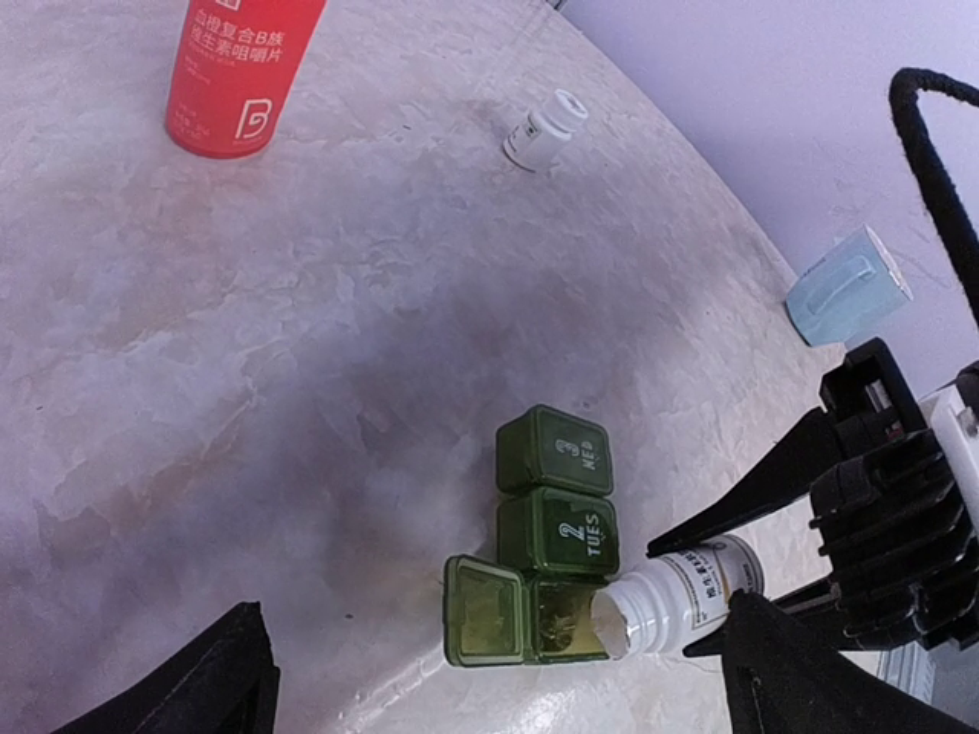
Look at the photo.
<question>Hey, can you tell whether the gripper is left or right of the white bottle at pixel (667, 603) in this picture?</question>
<answer>Left.</answer>
<question>Okay, so there's the white bottle. Is the white cap at pixel (562, 107) closer to the camera than that, or farther?</question>
<answer>Farther.</answer>
<question>Up or down: where is the white bottle in the image relative to the white cap at pixel (562, 107)?</question>
<answer>Down.</answer>
